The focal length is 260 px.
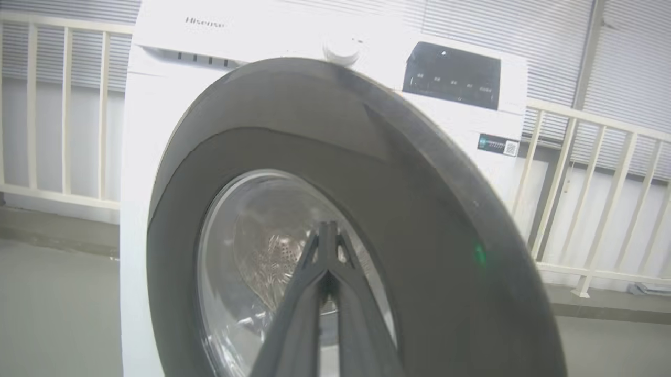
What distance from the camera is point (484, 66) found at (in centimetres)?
37.8

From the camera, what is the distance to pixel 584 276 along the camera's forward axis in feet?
3.85

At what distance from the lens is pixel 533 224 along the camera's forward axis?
4.147 ft

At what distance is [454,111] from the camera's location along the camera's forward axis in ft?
1.22

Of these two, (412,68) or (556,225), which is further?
(556,225)

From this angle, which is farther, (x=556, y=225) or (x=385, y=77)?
(x=556, y=225)

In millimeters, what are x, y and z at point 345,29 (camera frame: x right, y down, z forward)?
(15, -211, 349)

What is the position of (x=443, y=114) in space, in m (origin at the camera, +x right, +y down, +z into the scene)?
(0.157, -0.099, 0.369)

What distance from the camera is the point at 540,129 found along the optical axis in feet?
3.62

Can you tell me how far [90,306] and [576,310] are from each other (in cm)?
192.9

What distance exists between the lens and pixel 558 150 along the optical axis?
3.807ft

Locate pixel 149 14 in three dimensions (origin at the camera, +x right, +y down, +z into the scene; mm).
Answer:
(-251, -230, 338)

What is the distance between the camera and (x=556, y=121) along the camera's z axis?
3.645 ft

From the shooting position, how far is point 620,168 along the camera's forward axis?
43.01 inches

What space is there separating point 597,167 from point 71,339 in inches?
80.26

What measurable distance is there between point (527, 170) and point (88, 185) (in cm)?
200.5

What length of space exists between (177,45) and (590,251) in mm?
1713

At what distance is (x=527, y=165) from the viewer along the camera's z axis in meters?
1.16

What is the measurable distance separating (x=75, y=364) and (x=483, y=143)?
1.03 metres

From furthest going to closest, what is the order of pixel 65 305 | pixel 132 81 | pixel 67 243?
pixel 67 243 → pixel 65 305 → pixel 132 81

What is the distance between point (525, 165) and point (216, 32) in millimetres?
1328

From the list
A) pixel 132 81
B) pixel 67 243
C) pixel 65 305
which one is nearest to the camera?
pixel 132 81

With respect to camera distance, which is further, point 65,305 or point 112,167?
point 112,167
